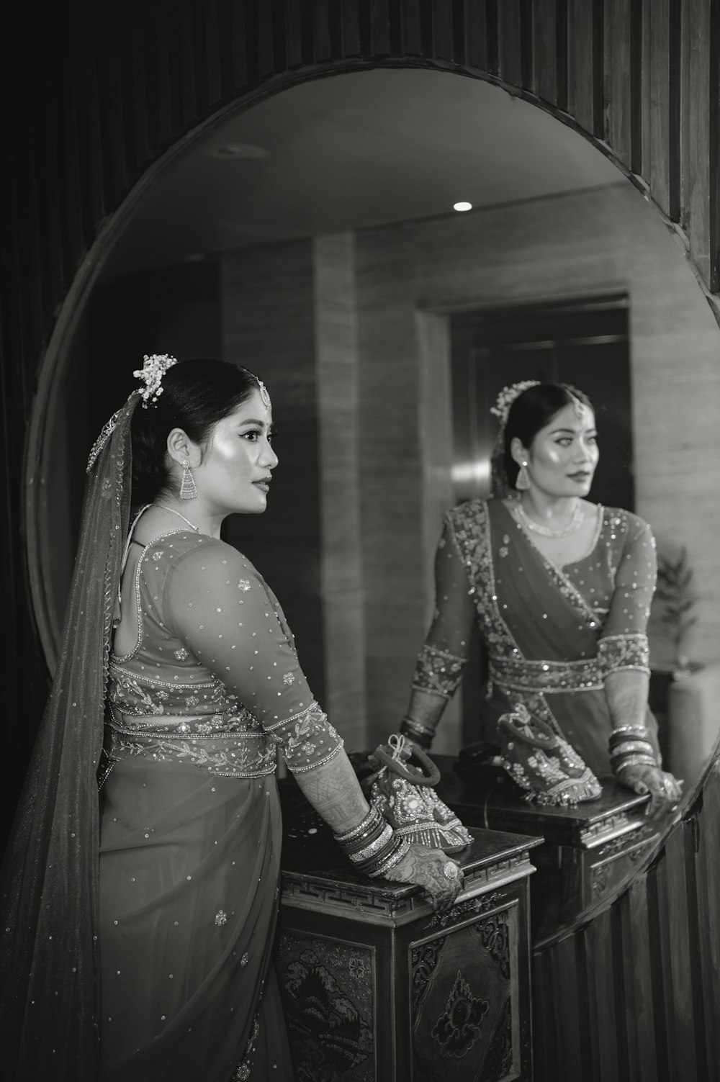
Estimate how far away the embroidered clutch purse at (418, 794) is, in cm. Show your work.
Opposite edges: (391, 734), (451, 853)
True size ~ 22.7 cm
Apparent size = sqrt((451 - 391)**2 + (853 - 734)**2) = 133 px
Focal length ~ 1120 px
Depth = focal length * true size / apparent size = 1120 * 22.7 / 133 = 191.2 cm
